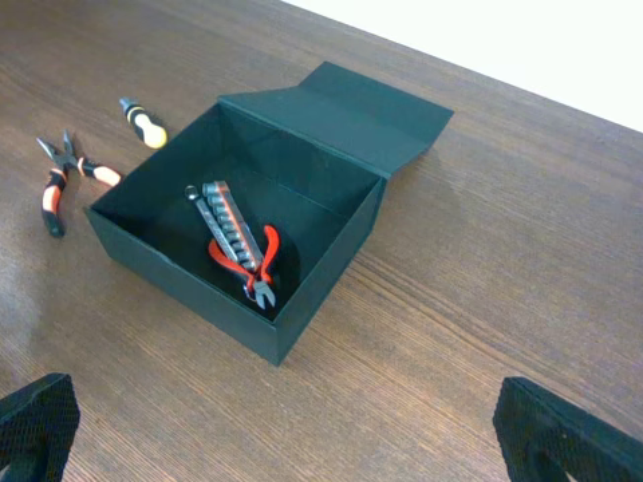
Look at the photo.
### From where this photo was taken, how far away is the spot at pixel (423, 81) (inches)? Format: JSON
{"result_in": 25.1}

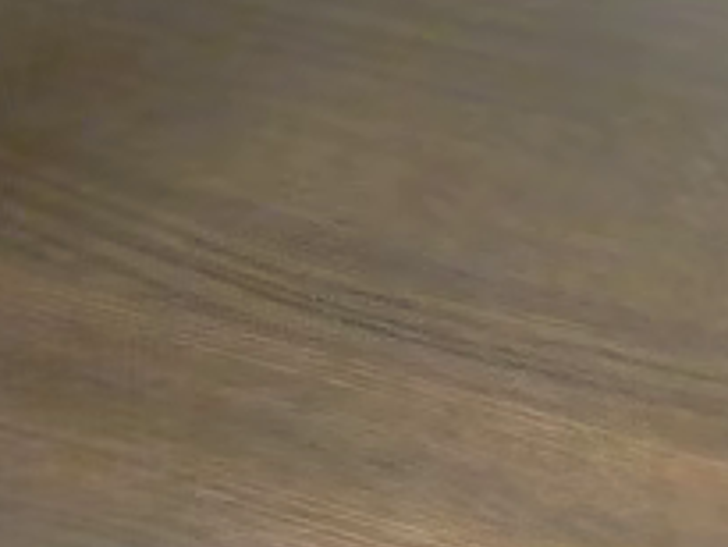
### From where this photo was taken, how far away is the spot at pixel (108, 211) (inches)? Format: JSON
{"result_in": 16.7}

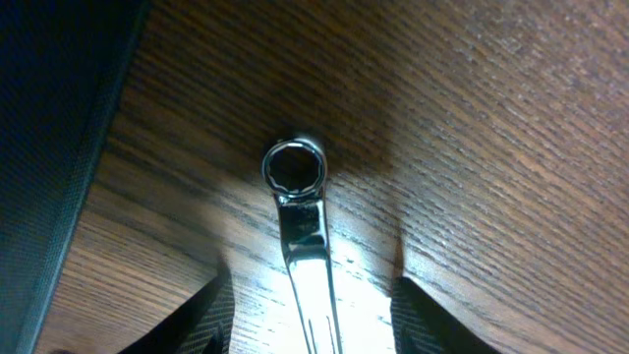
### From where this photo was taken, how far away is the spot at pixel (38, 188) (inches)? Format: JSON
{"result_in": 2.8}

